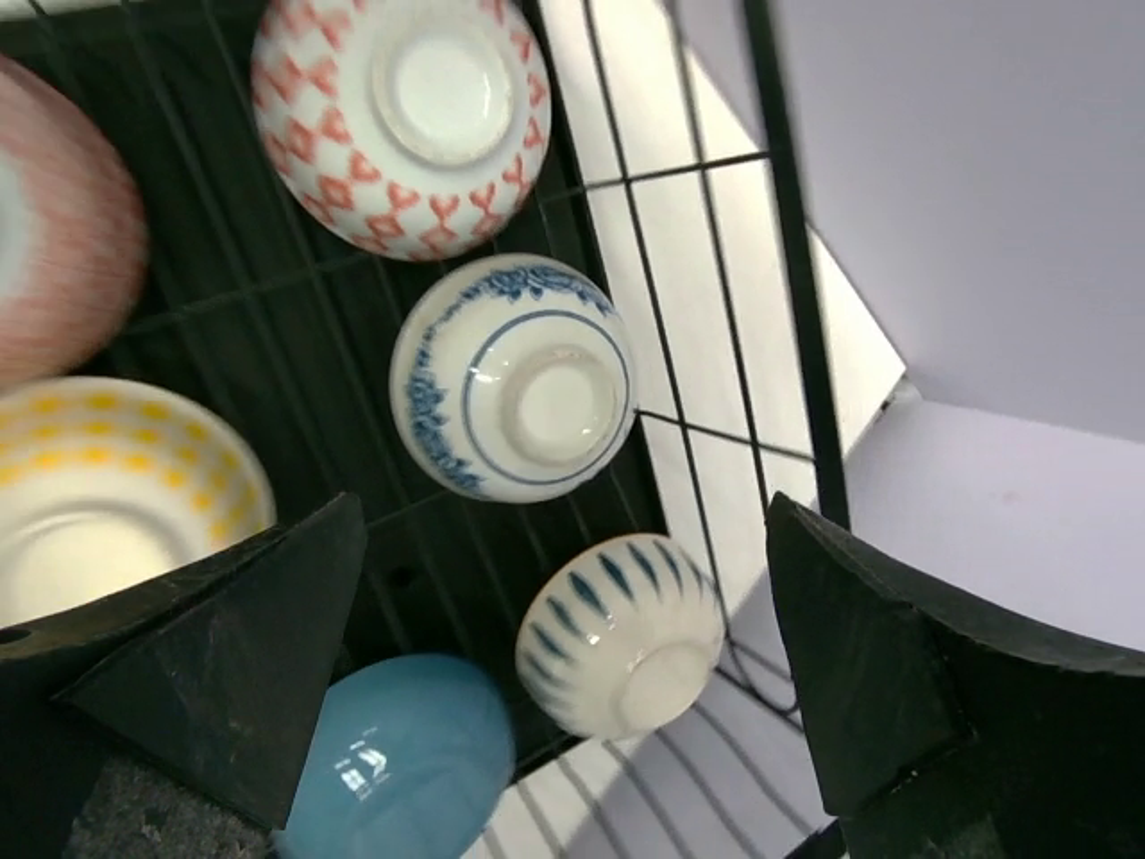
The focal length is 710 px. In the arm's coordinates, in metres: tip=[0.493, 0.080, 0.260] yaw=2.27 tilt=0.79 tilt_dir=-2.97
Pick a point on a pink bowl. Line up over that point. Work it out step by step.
Pink bowl: pixel (74, 228)
Where the gripper would land: (389, 389)
Offset right in the image ≈ -0.101 m
Offset up in the image ≈ 0.064 m
Image right, in the arm's axes = (cos(yaw), sin(yaw)) = (cos(2.27), sin(2.27)) = (-0.644, 0.765)
Image up, in the arm's axes = (-sin(yaw), cos(yaw)) = (-0.765, -0.644)
Move = offset right × image right + offset up × image up = -0.101 × (-0.644, 0.765) + 0.064 × (-0.765, -0.644) = (0.016, -0.118) m
Goal = tip + move = (0.493, 0.080) + (0.016, -0.118) = (0.509, -0.038) m
Length of the move = √(0.016² + (-0.118)²) = 0.119 m
Lined up before moving (within 0.02 m)? 0.119 ≥ 0.02, so no
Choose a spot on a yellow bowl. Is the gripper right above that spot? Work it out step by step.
Yellow bowl: pixel (129, 484)
Where the gripper would land: (389, 389)
Offset right in the image ≈ -0.095 m
Offset up in the image ≈ -0.018 m
Image right, in the arm's axes = (cos(yaw), sin(yaw)) = (cos(2.27), sin(2.27)) = (-0.644, 0.765)
Image up, in the arm's axes = (-sin(yaw), cos(yaw)) = (-0.765, -0.644)
Move = offset right × image right + offset up × image up = -0.095 × (-0.644, 0.765) + (-0.018) × (-0.765, -0.644) = (0.075, -0.061) m
Goal = tip + move = (0.493, 0.080) + (0.075, -0.061) = (0.568, 0.019) m
Length of the move = √(0.075² + (-0.061)²) = 0.097 m
Lined up (within 0.02 m)? 0.097 ≥ 0.02, so no
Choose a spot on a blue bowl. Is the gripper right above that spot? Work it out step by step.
Blue bowl: pixel (407, 773)
Where the gripper would land: (389, 389)
Offset right in the image ≈ -0.010 m, after correcting for the viewing angle (in raw pixels, the point is right of the landing spot)
Offset up in the image ≈ -0.161 m
Image right, in the arm's axes = (cos(yaw), sin(yaw)) = (cos(2.27), sin(2.27)) = (-0.644, 0.765)
Image up, in the arm's axes = (-sin(yaw), cos(yaw)) = (-0.765, -0.644)
Move = offset right × image right + offset up × image up = -0.010 × (-0.644, 0.765) + (-0.161) × (-0.765, -0.644) = (0.130, 0.096) m
Goal = tip + move = (0.493, 0.080) + (0.130, 0.096) = (0.623, 0.176) m
Length of the move = √(0.130² + 0.096²) = 0.162 m
Lined up (within 0.02 m)? 0.162 ≥ 0.02, so no
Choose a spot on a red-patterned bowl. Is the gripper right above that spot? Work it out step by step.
Red-patterned bowl: pixel (403, 111)
Where the gripper would land: (389, 389)
Offset right in the image ≈ 0.000 m
Offset up in the image ≈ 0.104 m
Image right, in the arm's axes = (cos(yaw), sin(yaw)) = (cos(2.27), sin(2.27)) = (-0.644, 0.765)
Image up, in the arm's axes = (-sin(yaw), cos(yaw)) = (-0.765, -0.644)
Move = offset right × image right + offset up × image up = 0.000 × (-0.644, 0.765) + 0.104 × (-0.765, -0.644) = (-0.080, -0.067) m
Goal = tip + move = (0.493, 0.080) + (-0.080, -0.067) = (0.413, 0.013) m
Length of the move = √((-0.080)² + (-0.067)²) = 0.104 m
Lined up (within 0.02 m)? 0.104 ≥ 0.02, so no
